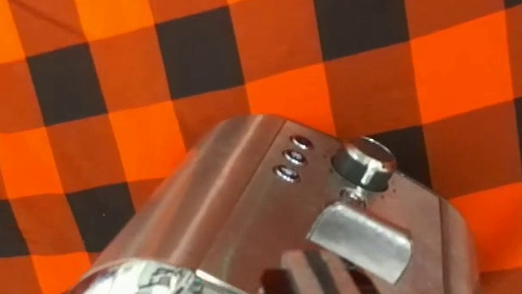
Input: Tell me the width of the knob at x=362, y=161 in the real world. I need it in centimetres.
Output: Close to 2.5 centimetres.
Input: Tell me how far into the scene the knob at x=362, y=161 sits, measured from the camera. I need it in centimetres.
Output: Roughly 27.5 centimetres.
